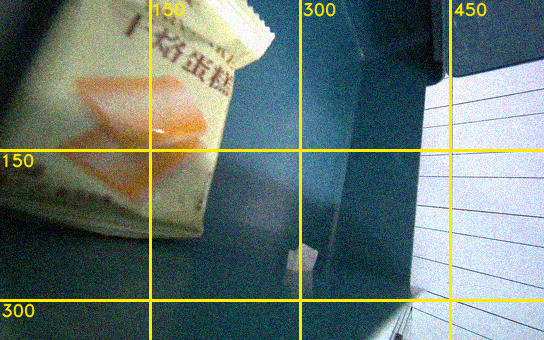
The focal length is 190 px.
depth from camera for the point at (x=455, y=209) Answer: It's about 52.0 cm away.
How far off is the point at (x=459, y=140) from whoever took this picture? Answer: Depth: 51.7 cm.
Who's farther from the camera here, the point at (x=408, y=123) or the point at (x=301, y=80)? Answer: That's the point at (x=408, y=123).
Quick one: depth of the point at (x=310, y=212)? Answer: Close to 13.4 cm.
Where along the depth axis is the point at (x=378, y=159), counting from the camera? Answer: I'd estimate 15.3 cm.
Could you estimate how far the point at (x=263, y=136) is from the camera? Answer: It's roughly 10.2 cm from the lens.
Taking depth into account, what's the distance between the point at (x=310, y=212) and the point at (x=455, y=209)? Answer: Estimated: 60.5 cm.
